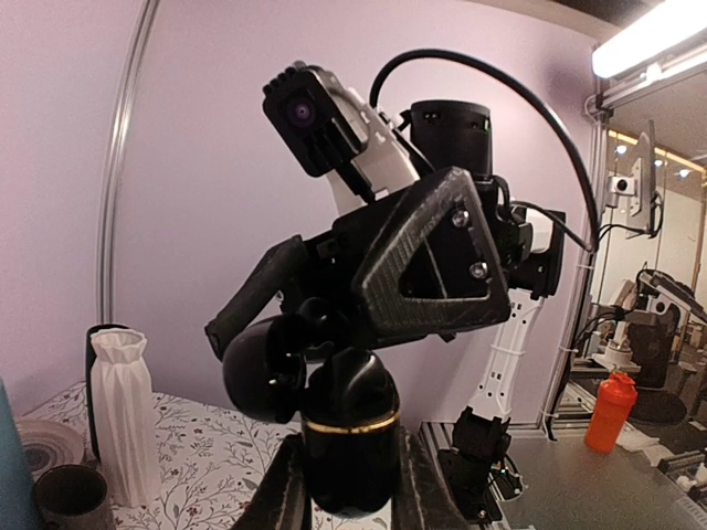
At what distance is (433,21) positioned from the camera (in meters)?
0.661

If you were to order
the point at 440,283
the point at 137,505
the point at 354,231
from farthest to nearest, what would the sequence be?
the point at 137,505 → the point at 354,231 → the point at 440,283

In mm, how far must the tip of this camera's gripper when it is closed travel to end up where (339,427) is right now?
31

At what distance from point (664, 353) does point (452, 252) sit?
2.539 m

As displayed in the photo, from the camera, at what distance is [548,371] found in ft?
2.393

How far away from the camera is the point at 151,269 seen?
0.732 m

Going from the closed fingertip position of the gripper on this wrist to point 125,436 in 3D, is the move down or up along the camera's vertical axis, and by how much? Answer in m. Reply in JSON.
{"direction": "down", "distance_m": 0.159}

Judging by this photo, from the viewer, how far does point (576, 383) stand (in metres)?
1.021

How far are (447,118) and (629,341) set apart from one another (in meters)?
1.332

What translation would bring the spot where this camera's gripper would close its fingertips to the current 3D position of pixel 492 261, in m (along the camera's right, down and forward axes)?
(0.054, -0.051, 0.044)

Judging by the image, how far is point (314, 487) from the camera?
0.224 feet

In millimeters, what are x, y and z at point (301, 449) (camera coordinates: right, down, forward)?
(-11, 42, 75)

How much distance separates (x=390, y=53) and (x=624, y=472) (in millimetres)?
968

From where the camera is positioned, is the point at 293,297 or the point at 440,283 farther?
the point at 293,297

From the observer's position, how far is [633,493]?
46.1cm

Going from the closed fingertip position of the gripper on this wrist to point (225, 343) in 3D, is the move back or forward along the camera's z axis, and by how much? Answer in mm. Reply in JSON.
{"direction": "forward", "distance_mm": 40}

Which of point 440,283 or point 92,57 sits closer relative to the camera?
point 440,283

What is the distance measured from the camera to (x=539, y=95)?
670 millimetres

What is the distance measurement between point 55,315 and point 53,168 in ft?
0.923

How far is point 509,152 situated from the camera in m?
0.687

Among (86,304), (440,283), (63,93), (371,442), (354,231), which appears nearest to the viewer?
(371,442)

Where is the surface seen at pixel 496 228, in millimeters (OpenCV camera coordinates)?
(109, -24, 264)

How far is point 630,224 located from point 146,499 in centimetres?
98.2

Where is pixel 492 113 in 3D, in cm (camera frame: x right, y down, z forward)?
(28.5, -29.3, 67.8)

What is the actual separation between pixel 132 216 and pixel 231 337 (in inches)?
28.96

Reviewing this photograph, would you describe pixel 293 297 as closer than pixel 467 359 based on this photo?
Yes

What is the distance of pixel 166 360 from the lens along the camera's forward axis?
0.752 metres
